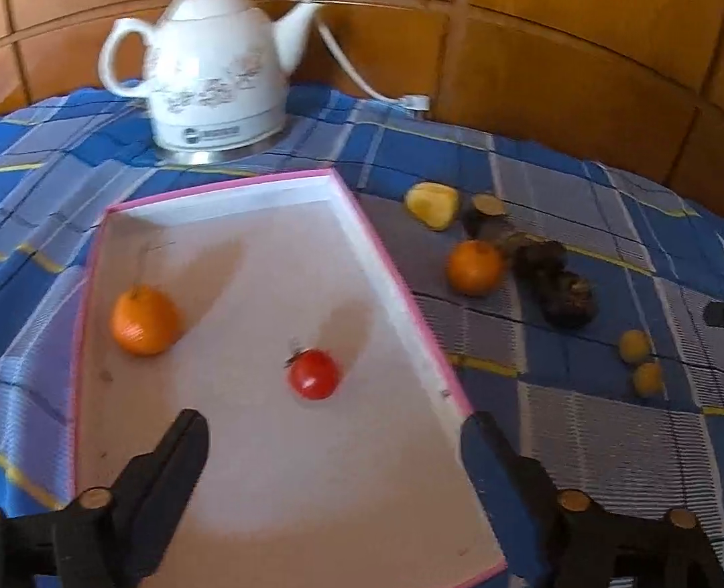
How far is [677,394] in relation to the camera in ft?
0.81

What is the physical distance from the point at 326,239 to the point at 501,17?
38.7 cm

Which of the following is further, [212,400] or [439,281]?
[439,281]

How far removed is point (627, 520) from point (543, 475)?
23 millimetres

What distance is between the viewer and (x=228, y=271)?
0.28 metres

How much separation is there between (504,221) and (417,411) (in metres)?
0.17

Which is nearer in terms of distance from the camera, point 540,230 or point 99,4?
point 540,230

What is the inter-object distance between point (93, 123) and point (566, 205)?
61.5 centimetres

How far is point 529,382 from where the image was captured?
243 mm

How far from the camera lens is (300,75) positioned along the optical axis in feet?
1.69

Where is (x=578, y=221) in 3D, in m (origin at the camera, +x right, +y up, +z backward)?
(0.227, 0.076, -0.385)

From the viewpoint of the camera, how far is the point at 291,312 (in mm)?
256

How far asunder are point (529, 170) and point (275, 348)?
37.0 centimetres

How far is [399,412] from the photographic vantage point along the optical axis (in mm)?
215

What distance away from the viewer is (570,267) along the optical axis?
33.4cm

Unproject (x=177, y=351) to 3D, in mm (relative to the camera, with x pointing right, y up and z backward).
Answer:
(-109, -34, -226)

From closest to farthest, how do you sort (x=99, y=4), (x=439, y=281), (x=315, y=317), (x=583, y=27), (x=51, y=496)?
(x=51, y=496) → (x=315, y=317) → (x=439, y=281) → (x=583, y=27) → (x=99, y=4)

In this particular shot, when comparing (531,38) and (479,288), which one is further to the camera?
(531,38)

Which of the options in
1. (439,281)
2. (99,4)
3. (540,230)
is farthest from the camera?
(99,4)

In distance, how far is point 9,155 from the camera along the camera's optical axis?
16.05 inches

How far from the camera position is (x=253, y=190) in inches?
12.36

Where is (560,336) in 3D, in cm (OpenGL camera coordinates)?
(14.5, -3.0, -27.5)

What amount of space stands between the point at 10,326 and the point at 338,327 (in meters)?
0.24
